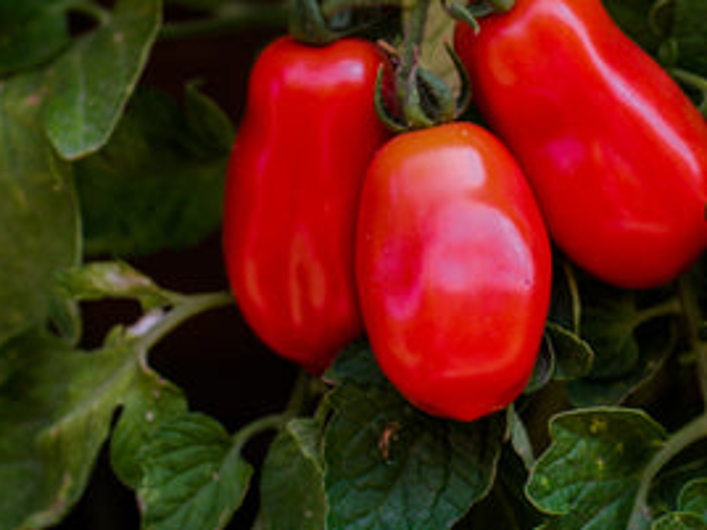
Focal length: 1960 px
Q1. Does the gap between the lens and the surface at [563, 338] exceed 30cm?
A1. Yep.

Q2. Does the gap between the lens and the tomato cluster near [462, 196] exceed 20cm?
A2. Yep.

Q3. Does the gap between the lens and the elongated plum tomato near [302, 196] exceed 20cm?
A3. Yep.

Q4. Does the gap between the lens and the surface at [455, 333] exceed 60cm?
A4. Nope.

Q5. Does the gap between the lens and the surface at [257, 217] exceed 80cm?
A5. Nope.

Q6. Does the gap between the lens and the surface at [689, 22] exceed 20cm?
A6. Yep.

